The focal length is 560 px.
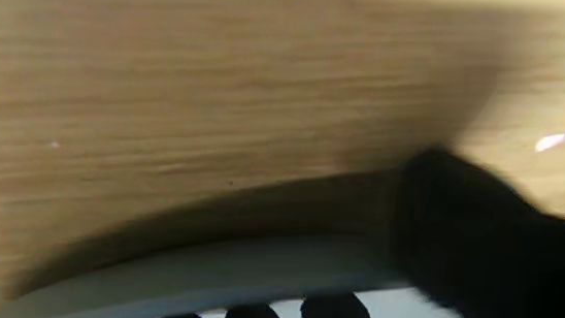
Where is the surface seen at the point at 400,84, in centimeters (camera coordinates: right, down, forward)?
(1.7, -1.1, 8.7)

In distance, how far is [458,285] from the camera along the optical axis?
0.259ft

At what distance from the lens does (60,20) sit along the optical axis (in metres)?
0.063

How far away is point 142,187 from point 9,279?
5.4 centimetres

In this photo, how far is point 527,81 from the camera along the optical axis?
0.308 ft

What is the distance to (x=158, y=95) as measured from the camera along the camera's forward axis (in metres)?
0.078

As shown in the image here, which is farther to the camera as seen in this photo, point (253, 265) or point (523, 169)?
point (523, 169)

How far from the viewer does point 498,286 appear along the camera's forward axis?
0.073 metres

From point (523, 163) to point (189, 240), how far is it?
0.239ft

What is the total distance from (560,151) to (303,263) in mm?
59

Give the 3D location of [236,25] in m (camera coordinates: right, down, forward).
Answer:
(-0.006, -0.016, 0.070)

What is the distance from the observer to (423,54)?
0.082 m

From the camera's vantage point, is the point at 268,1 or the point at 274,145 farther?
the point at 274,145

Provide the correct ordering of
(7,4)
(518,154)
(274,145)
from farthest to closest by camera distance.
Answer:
(518,154)
(274,145)
(7,4)

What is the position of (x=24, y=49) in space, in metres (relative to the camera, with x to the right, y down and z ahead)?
(-0.030, -0.013, 0.065)

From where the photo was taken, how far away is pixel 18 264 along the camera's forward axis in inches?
4.77

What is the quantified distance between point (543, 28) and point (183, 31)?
0.050 meters

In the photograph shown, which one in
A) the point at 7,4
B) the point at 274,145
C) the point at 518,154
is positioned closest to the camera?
the point at 7,4

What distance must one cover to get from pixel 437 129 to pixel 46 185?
0.068 metres

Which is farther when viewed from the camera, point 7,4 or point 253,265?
point 253,265

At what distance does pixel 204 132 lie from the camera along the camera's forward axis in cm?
8.9

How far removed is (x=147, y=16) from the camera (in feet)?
0.214
